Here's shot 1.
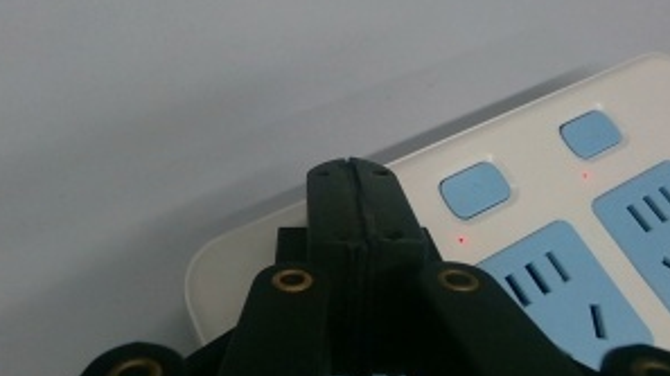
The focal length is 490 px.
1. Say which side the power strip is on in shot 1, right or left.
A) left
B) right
B)
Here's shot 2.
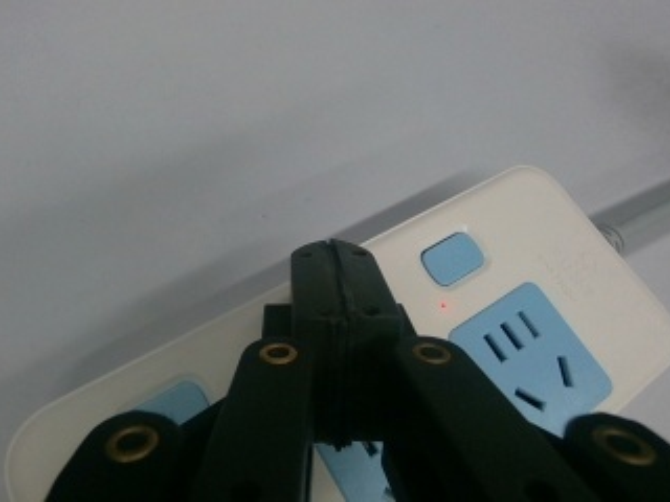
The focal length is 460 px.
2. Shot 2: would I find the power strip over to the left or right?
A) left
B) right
B)
